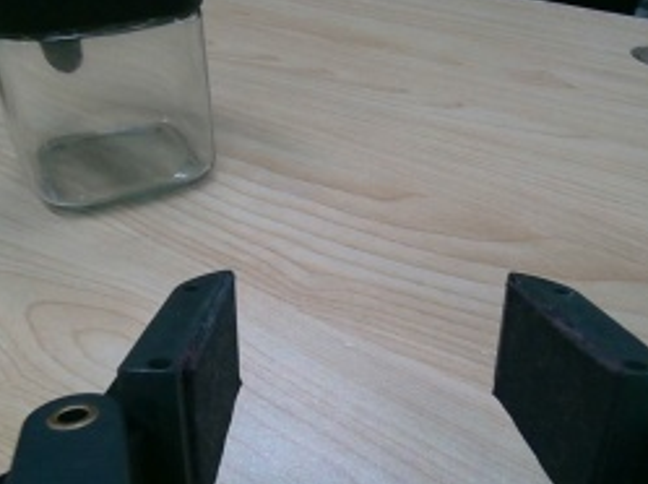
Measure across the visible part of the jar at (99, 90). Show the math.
Actual size ≈ 7.0 cm
Opposite edges: (2, 99), (209, 82)
Size in the image = √((209 - 2)² + (99 - 82)²) = 208 px
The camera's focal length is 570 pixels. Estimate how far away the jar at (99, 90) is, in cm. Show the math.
Distance = focal length × actual size / size in the image = 570 × 7.0 / 208 = 19.2 cm
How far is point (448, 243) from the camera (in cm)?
20.8
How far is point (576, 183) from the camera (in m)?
0.244
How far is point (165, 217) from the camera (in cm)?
21.5
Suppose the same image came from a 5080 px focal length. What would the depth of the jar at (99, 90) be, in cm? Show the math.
Distance = focal length × actual size / size in the image = 5080 × 7.0 / 208 = 171.0 cm
